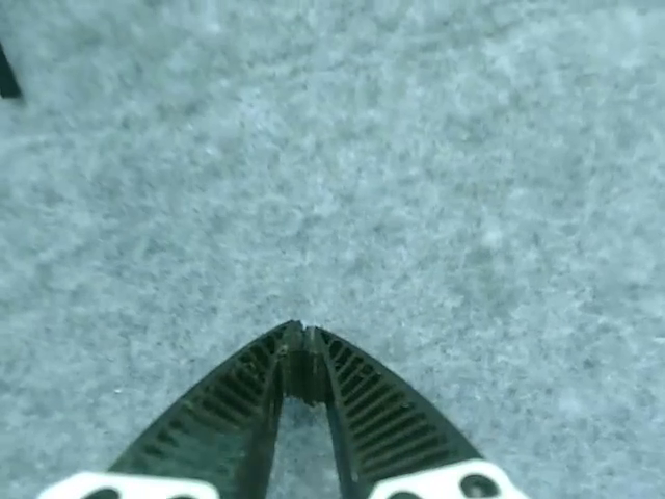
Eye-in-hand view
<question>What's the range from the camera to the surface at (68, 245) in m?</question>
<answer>0.134 meters</answer>
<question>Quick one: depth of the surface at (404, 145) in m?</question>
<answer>0.128 meters</answer>
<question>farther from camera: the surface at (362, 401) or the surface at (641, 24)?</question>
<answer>The surface at (641, 24)</answer>
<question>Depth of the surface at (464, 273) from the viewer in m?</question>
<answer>0.127 meters</answer>
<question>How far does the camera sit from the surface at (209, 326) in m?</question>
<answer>0.131 meters</answer>
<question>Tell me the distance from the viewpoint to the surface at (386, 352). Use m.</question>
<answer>0.128 meters</answer>
